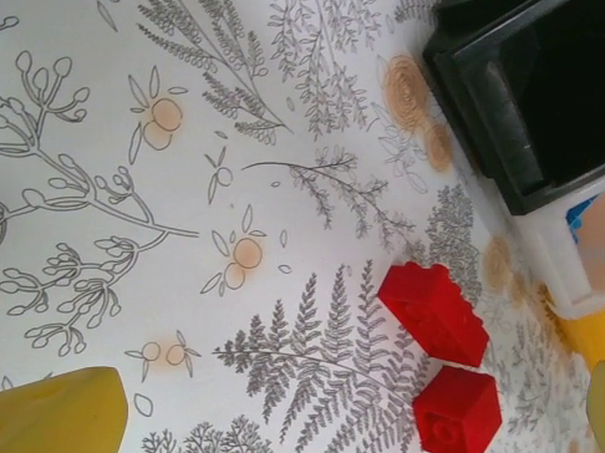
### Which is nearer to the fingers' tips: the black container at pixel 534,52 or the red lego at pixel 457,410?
The red lego

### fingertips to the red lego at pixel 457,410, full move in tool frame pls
Right 5.5 cm / down 13.2 cm / forward 11.1 cm

